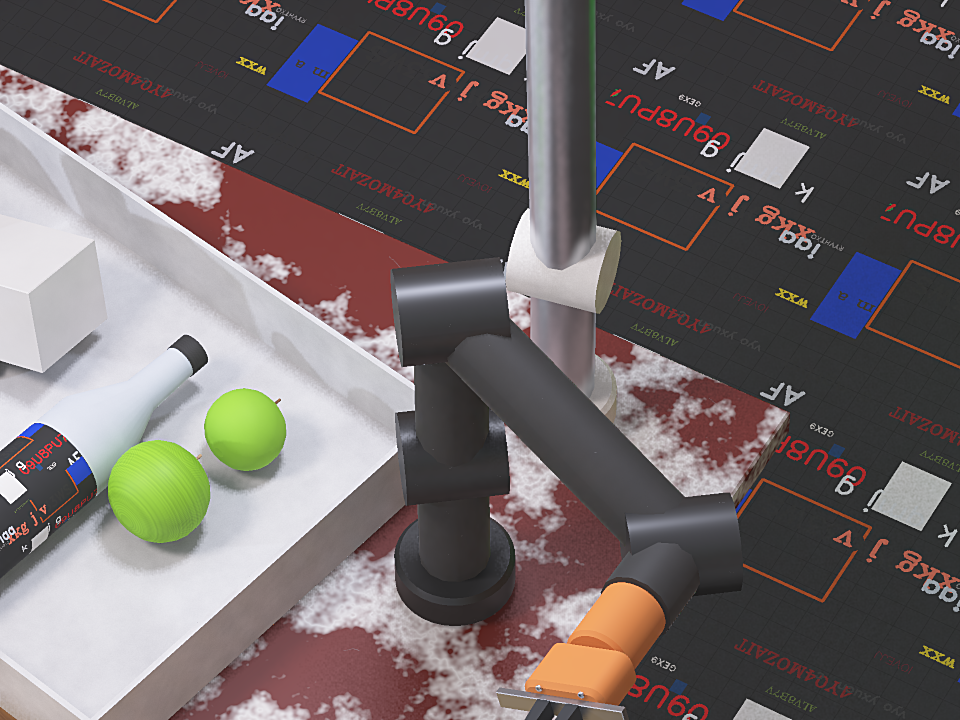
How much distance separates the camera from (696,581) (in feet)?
9.355

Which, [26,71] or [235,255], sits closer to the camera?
[235,255]

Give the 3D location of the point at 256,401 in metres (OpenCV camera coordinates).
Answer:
(-0.177, 0.033, 3.194)

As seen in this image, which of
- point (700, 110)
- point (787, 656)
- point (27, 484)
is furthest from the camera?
point (700, 110)

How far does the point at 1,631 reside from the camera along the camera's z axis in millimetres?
3134

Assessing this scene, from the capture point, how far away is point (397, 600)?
10.347ft

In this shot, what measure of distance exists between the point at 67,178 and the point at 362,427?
1.137 feet

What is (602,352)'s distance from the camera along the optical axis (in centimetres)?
331.0

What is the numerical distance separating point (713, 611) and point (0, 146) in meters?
0.891

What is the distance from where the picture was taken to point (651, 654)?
151.99 inches

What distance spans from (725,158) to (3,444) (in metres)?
1.232

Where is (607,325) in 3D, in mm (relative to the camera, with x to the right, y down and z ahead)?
(130, -35, 4120)

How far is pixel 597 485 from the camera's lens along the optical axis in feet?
9.389

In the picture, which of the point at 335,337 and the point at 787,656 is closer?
the point at 335,337

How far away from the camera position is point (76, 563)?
3174 millimetres

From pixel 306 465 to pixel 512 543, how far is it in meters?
0.194

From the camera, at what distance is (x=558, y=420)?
286.3 centimetres

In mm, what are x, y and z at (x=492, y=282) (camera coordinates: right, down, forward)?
(9, -55, 2868)

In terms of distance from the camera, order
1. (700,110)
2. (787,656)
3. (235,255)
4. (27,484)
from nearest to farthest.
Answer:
(27,484)
(235,255)
(787,656)
(700,110)

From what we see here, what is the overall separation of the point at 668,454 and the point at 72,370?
492 mm

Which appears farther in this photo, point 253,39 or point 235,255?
point 253,39

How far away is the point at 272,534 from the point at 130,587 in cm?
12.1

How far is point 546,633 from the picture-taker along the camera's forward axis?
313.2 centimetres
